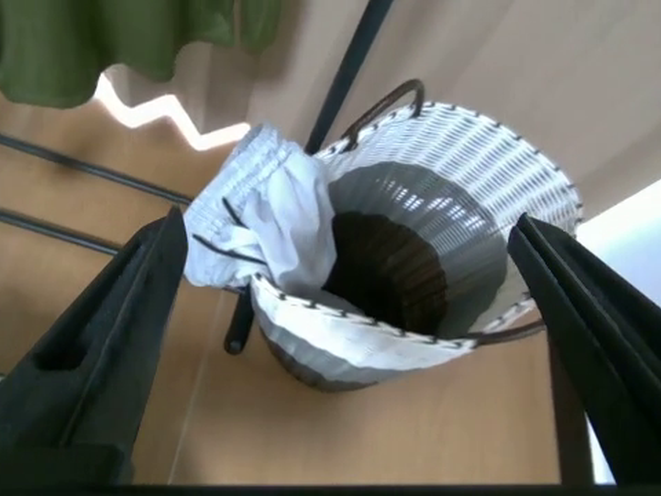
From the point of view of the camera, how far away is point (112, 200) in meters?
0.876

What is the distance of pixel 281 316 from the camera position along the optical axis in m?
0.529

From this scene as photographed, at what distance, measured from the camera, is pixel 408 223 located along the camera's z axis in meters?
0.922

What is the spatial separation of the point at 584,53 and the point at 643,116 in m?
0.180

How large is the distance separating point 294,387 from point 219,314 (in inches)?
8.36

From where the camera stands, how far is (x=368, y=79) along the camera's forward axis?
868 millimetres

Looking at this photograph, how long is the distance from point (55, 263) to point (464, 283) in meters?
0.765

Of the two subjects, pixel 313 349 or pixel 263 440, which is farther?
pixel 263 440

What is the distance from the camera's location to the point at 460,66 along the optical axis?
81.7cm

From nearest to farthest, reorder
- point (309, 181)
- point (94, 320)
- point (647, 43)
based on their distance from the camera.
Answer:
1. point (94, 320)
2. point (309, 181)
3. point (647, 43)

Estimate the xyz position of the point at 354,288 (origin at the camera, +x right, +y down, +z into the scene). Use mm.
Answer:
(52, 89, 991)

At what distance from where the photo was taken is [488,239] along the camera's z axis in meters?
0.837

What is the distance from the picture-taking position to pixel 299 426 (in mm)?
892

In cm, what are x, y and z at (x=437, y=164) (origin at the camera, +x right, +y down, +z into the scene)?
(18.2, -14.3, 78.0)

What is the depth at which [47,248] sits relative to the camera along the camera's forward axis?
31.93 inches

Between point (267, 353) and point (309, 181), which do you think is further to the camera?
point (267, 353)

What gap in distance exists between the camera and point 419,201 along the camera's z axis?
868mm

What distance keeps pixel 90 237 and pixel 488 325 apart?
0.719 m

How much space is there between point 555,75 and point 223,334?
2.596 ft

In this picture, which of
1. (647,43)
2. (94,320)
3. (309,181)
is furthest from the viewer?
(647,43)

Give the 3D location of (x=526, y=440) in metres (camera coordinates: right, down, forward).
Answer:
(0.449, 0.441, 1.040)

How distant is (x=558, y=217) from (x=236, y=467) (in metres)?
0.714

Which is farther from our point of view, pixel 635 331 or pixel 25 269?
pixel 25 269
